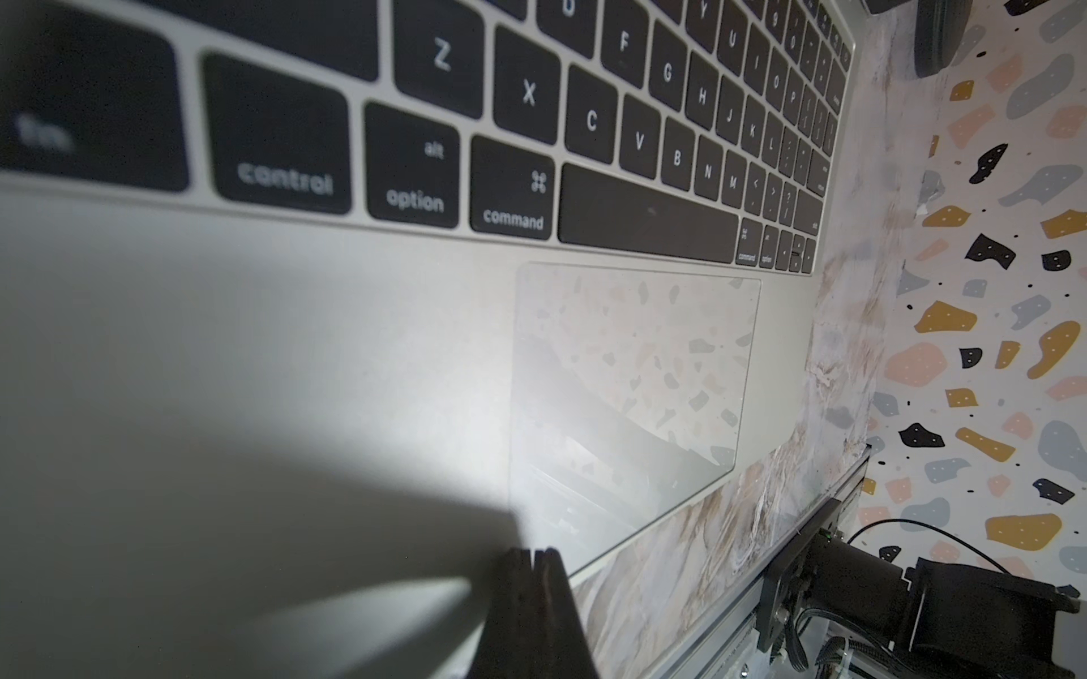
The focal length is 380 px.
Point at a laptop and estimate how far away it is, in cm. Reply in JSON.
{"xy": [432, 244], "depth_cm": 6.9}
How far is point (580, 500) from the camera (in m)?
0.113
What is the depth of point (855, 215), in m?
0.279
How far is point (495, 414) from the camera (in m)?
0.086
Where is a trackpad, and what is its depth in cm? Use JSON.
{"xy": [632, 345], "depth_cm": 11.6}
